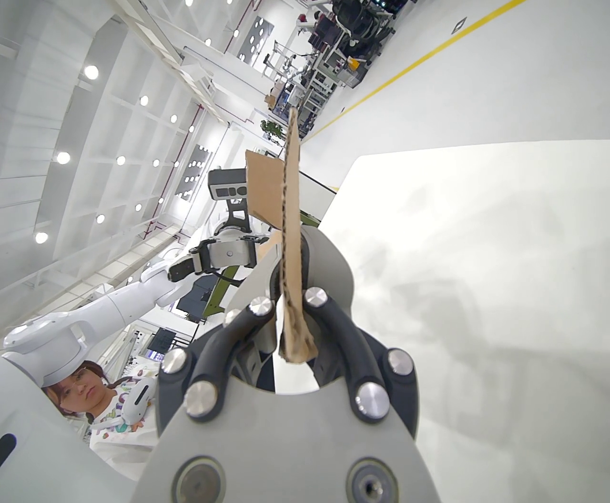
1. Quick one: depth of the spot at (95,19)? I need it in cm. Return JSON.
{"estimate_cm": 273.1}
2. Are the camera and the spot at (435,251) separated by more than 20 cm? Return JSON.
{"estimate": true}
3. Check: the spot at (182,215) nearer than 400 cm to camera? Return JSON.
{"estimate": false}
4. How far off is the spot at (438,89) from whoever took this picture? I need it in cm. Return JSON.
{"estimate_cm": 152.0}
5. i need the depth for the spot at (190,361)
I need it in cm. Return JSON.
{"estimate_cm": 6.7}
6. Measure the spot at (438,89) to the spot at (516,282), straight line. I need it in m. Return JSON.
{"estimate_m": 1.891}
